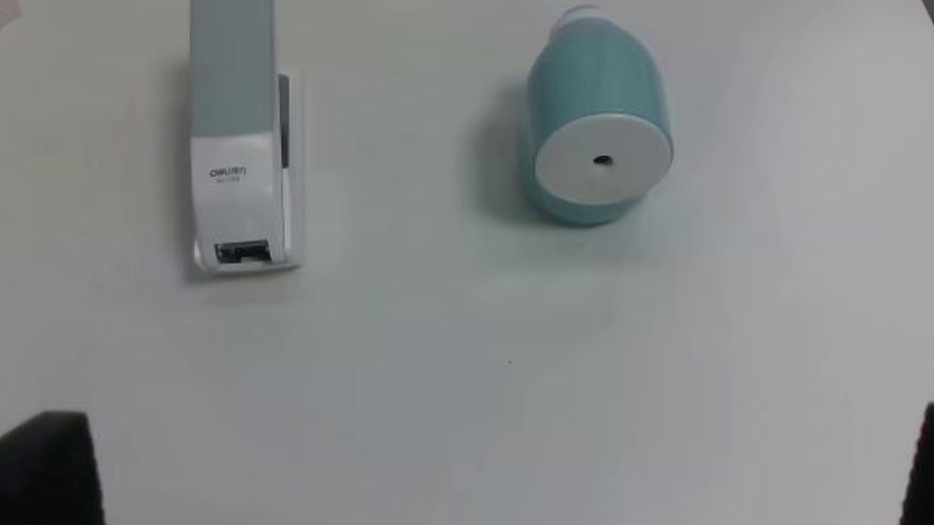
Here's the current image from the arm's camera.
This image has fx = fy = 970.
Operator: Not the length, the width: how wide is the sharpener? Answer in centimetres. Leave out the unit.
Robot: 6.0
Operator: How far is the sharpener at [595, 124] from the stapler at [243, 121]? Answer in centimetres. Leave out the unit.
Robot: 15.3
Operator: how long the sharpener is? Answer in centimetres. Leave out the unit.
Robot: 10.2
